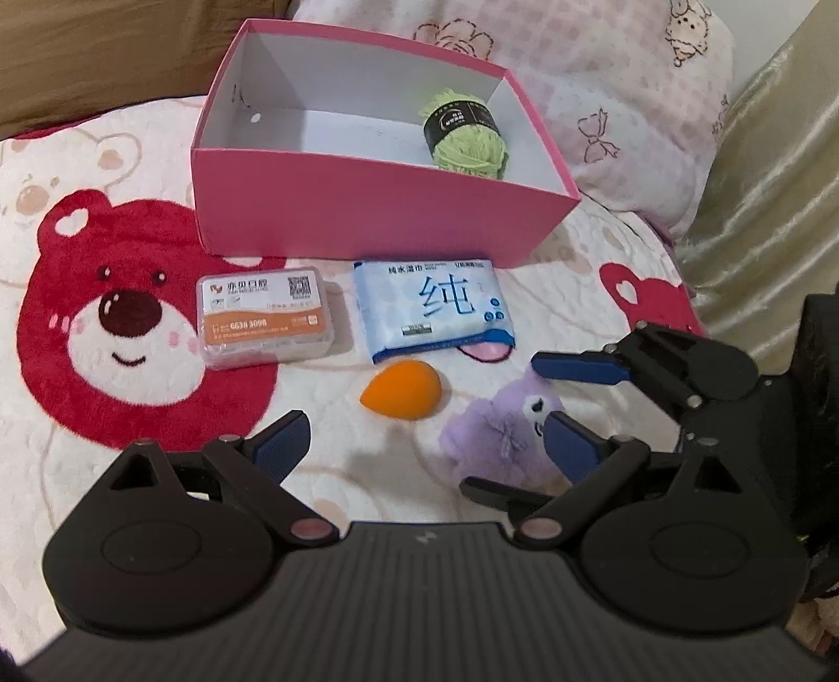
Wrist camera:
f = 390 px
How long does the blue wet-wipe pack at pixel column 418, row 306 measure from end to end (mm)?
111 millimeters
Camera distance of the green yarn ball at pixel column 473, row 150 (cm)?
33.7 centimeters
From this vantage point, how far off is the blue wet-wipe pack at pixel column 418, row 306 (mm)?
291 millimeters
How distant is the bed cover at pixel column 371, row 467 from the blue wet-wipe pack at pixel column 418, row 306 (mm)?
121 millimeters
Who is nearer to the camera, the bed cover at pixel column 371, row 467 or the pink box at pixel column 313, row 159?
The pink box
